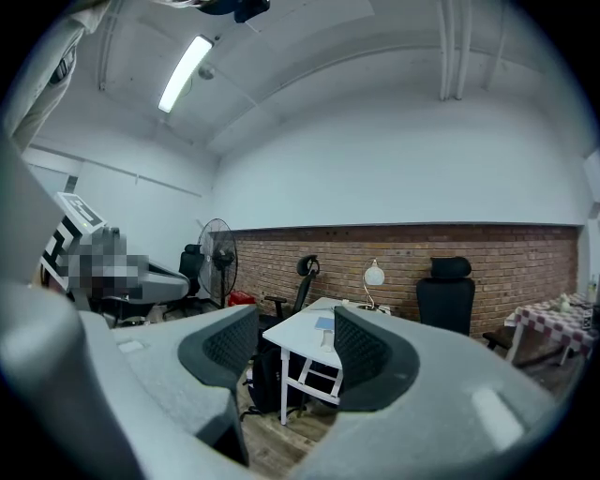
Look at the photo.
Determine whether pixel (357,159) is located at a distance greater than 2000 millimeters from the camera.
Nope

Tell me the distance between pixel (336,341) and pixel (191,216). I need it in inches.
About 119.2 inches

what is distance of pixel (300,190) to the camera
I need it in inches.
About 56.2 inches

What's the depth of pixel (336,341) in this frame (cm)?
About 9.1 centimeters

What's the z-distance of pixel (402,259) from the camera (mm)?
About 1003 millimeters

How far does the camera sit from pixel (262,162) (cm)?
About 181.3 centimeters

